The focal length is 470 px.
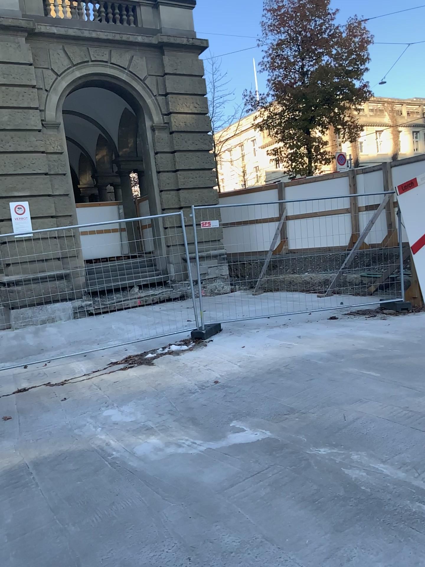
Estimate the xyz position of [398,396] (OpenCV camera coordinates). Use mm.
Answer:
(1518, 967, 3818)

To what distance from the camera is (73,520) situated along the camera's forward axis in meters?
2.73

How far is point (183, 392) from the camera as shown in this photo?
4.68 m

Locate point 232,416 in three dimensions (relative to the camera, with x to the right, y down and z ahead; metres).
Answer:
(0.17, 1.16, 3.93)

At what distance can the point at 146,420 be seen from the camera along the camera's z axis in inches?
161

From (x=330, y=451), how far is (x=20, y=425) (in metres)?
2.84

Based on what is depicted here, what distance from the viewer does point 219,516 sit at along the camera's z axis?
2.56m

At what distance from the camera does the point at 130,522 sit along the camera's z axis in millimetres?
2613

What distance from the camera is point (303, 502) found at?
2584mm

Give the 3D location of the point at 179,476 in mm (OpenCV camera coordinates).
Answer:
(-210, 1296, 3066)

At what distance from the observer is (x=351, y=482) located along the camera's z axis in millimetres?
2705

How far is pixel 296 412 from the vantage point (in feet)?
12.5

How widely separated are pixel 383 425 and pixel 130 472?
1.80 meters

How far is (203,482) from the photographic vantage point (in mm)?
2936

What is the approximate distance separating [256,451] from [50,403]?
2519 millimetres
